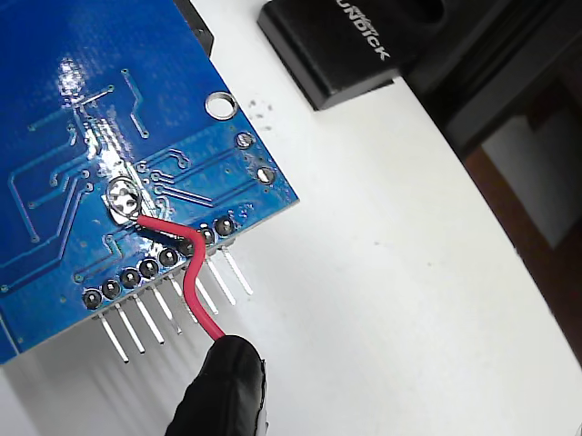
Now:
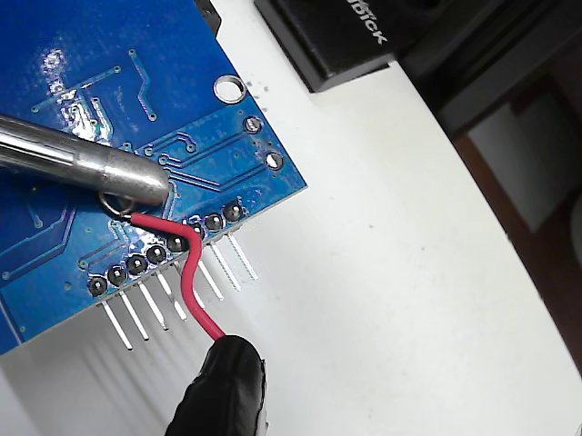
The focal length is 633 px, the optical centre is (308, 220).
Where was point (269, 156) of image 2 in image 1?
[260, 171]
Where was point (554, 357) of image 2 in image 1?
[564, 371]
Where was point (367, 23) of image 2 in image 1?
[370, 39]
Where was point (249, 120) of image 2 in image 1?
[240, 136]
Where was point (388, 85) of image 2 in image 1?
[393, 102]
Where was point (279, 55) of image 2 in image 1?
[283, 74]
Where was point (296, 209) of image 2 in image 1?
[301, 226]
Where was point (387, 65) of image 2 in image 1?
[392, 81]
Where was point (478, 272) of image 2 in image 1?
[486, 286]
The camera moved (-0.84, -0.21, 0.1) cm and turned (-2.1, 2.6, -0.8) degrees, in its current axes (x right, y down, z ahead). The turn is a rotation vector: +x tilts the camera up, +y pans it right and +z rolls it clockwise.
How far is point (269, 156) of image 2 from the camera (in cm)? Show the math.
Match in image 1: (260, 171)
Lens distortion: small
Without the rotation = (260, 171) rotated by (2.1, -2.6, 0.8) degrees = (232, 146)
Parallax in x = 232 - 269 = -37 px
Pixels from centre = 232 - 308 = -76 px
Depth = (focal length · move right - pixels from centre · move ahead) / parallax = (633 · (-0.84) - (-76) · 0.1) / (-37) = (-531.72 - (-7.6)) / (-37) = -524.12 / (-37) = 14.2 cm
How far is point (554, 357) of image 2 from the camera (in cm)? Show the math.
Match in image 1: (564, 371)
Lens distortion: too large to triangulate
Estimated depth ≈ 24.7 cm
